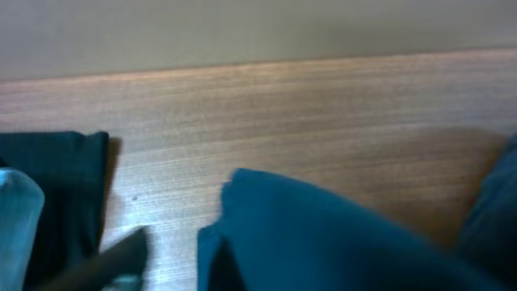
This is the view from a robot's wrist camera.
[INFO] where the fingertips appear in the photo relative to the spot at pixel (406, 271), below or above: Above
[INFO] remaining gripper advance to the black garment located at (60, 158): 149 mm
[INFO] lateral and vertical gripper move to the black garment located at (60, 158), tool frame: Left: 192 mm, then down: 49 mm
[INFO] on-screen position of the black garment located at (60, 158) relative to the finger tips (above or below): Above
